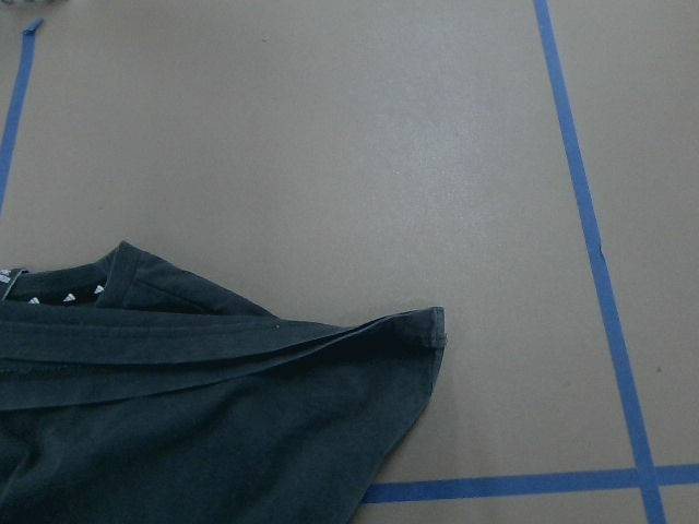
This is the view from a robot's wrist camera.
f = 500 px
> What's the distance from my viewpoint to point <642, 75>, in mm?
366 mm
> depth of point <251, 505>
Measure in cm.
27.1 cm
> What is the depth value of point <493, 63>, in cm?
37.4 cm
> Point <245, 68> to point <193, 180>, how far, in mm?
99 mm
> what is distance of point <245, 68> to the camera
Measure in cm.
38.0 cm
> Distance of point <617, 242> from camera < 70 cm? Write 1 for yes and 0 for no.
1
